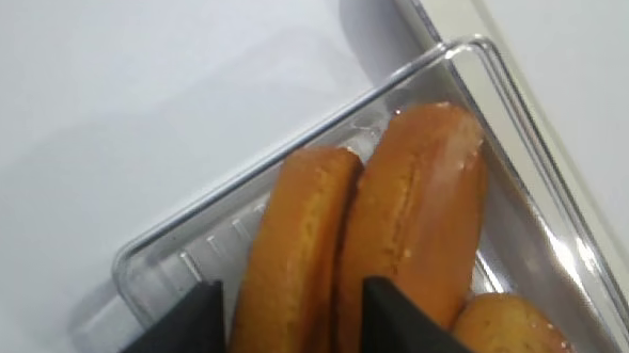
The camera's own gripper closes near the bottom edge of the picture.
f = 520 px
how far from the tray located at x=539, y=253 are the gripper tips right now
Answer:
13.2 cm
